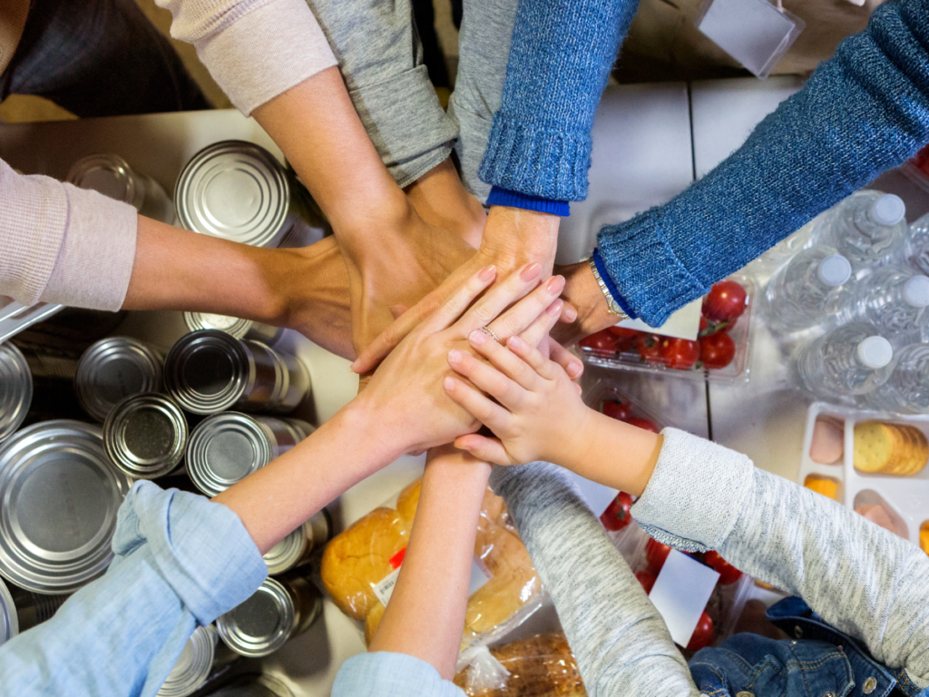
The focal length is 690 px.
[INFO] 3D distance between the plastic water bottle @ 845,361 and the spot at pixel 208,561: 54.9cm.
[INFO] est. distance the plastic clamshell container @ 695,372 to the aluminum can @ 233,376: 42.3cm.
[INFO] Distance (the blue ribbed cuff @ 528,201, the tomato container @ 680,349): 22.6cm.
